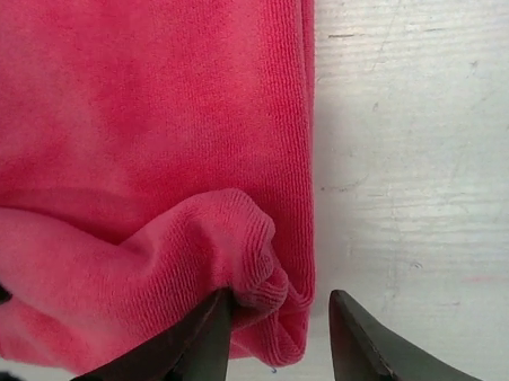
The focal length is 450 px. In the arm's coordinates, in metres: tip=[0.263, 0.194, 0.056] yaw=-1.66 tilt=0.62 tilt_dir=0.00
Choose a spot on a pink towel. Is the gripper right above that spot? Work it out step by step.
Pink towel: at (132, 105)
Going straight down, the gripper lands at: (280, 297)
Error right in the picture ≈ -0.059 m
Error up in the picture ≈ 0.065 m
Picture right, in the arm's axes = (cos(yaw), sin(yaw)) = (cos(-1.66), sin(-1.66)) = (-0.089, -0.996)
Picture up, in the arm's axes = (-sin(yaw), cos(yaw)) = (0.996, -0.089)
Move = error right * picture right + error up * picture up = -0.059 * (-0.089, -0.996) + 0.065 * (0.996, -0.089) = (0.070, 0.053) m
New position = tip + move = (0.263, 0.194) + (0.070, 0.053) = (0.333, 0.247) m
Distance to move = sqrt(0.070^2 + 0.053^2) = 0.088 m
Lined up (within 0.02 m)? 0.088 >= 0.02, so no
